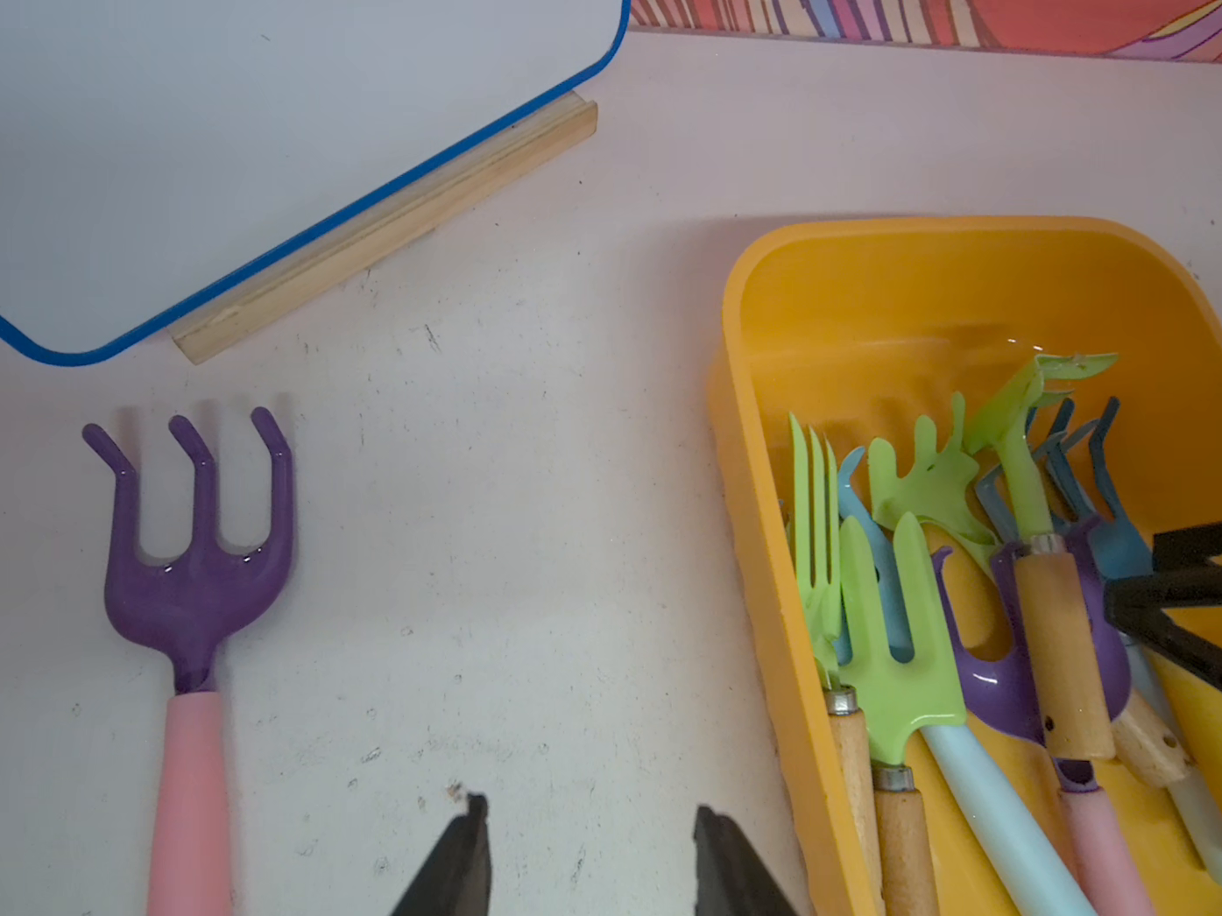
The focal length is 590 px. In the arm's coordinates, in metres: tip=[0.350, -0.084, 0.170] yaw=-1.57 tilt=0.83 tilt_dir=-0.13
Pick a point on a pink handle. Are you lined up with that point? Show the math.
Pink handle: pixel (192, 859)
Where the gripper would land if lowered straight down: (531, 789)
Offset right in the picture ~ -0.118 m
Offset up in the picture ~ -0.018 m
Picture right, in the arm's axes = (cos(yaw), sin(yaw)) = (cos(-1.57), sin(-1.57)) = (0.001, -1.000)
Picture up, in the arm's axes = (-sin(yaw), cos(yaw)) = (1.000, 0.001)
Move = offset right * picture right + offset up * picture up = -0.118 * (0.001, -1.000) + (-0.018) * (1.000, 0.001) = (-0.018, 0.118) m
Goal = tip + move = (0.350, -0.084) + (-0.018, 0.118) = (0.332, 0.034) m
Distance to move = sqrt((-0.018)**2 + 0.118**2) = 0.119 m
Lined up (within 0.02 m)? 0.119 >= 0.02, so no
